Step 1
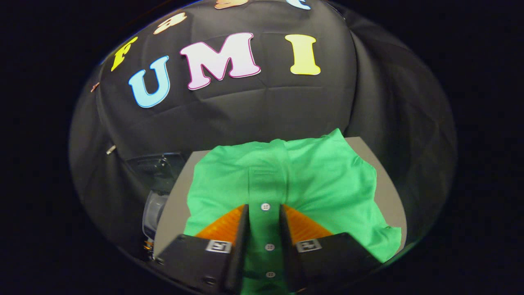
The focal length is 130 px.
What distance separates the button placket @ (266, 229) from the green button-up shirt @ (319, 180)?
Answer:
3.5 inches
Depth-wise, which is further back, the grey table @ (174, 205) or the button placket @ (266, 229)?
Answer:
The grey table
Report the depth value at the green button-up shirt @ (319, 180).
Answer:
5.8 inches
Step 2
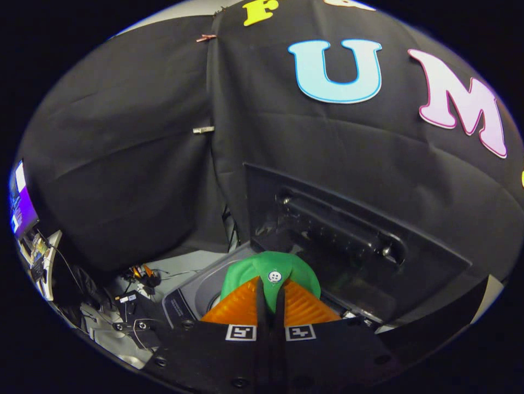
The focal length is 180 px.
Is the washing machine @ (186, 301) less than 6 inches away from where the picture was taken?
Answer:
No
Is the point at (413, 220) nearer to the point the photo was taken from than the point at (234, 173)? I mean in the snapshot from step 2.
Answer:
Yes
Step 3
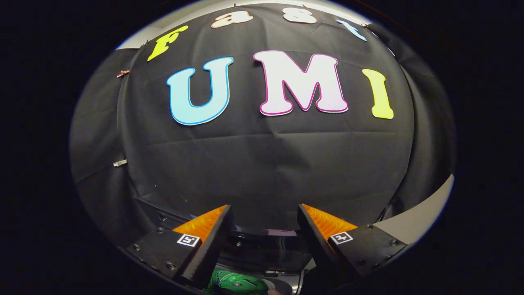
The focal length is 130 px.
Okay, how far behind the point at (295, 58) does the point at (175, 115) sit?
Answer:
2.8 inches
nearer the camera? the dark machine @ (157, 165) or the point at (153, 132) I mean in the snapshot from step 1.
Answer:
The dark machine @ (157, 165)
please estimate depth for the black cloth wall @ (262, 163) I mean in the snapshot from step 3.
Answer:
19.5 inches
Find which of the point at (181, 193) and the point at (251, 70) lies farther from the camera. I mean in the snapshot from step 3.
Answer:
The point at (181, 193)
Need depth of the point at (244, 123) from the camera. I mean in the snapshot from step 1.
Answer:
26.6 inches
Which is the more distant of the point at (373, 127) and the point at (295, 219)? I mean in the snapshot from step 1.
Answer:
The point at (373, 127)
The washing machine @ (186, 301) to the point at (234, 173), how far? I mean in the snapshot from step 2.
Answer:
29.0 inches
